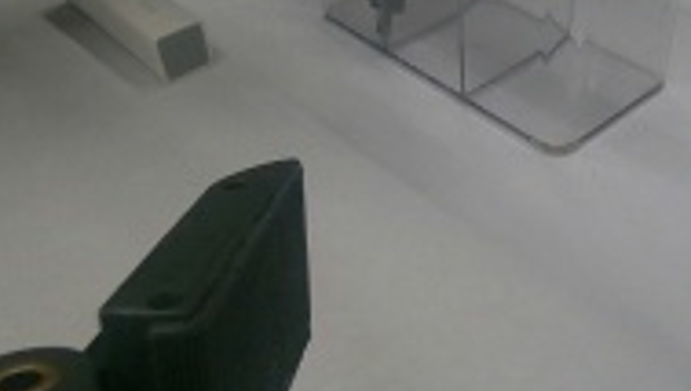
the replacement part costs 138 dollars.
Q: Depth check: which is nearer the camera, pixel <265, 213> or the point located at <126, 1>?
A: Pixel <265, 213>, by the look of it.
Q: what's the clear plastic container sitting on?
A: a pale, whitish surface
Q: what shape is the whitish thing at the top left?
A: it's a long rectangular block with a squarish end.
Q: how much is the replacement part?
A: it costs 138 dollars.
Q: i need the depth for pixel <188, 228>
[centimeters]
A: 8.6 centimetres, roughly.
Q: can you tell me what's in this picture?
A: a dark gripper finger reaches over a pale surface, with a clear plastic divided container and a whitish block-like object further back.
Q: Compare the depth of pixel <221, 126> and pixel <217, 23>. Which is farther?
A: Pixel <217, 23> is deeper.
